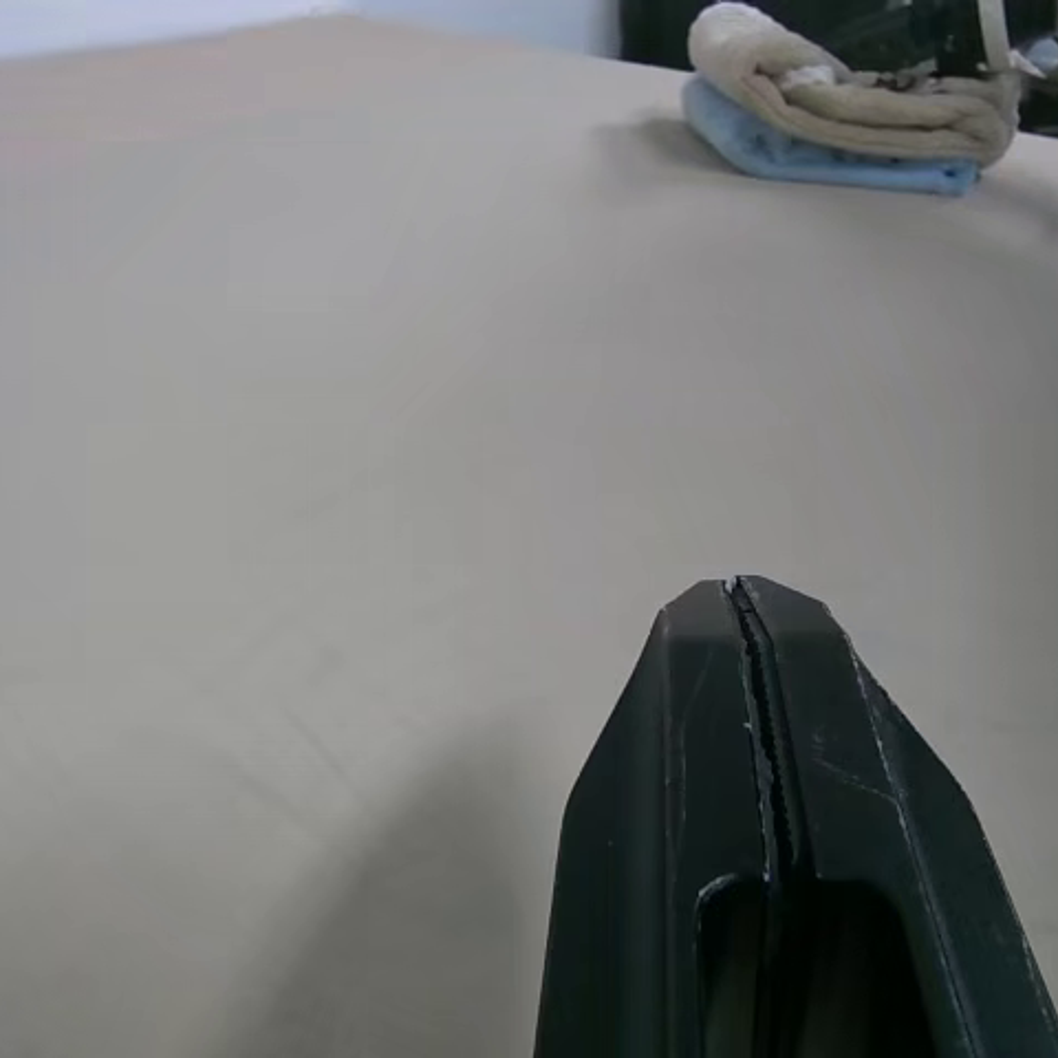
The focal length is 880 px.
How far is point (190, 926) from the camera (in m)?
0.116
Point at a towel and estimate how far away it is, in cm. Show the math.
Position in the image: (750, 144)
Edge pixels: (685, 113), (951, 195)
Size in the image = √((951 - 685)² + (195 - 113)²) = 278 px
True size ≈ 15.3 cm
Depth = focal length × true size / size in the image = 880 × 15.3 / 278 = 48.4 cm
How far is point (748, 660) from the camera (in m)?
0.075
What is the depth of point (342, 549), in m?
0.185
